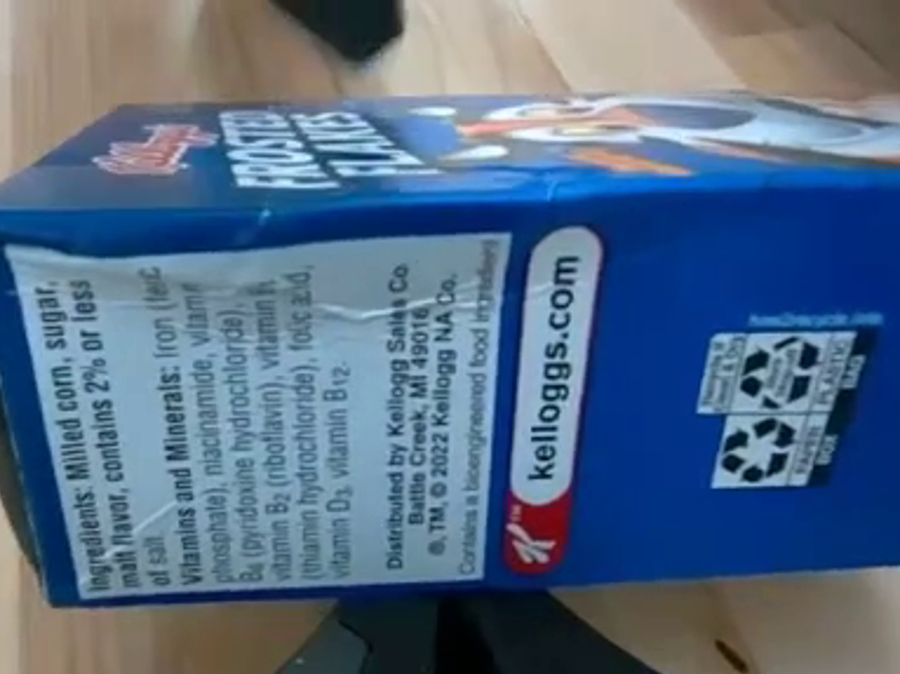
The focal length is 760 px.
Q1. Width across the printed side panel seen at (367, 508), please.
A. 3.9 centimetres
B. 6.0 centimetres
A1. A

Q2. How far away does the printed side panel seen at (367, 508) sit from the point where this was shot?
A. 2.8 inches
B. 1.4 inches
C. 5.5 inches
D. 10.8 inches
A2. A

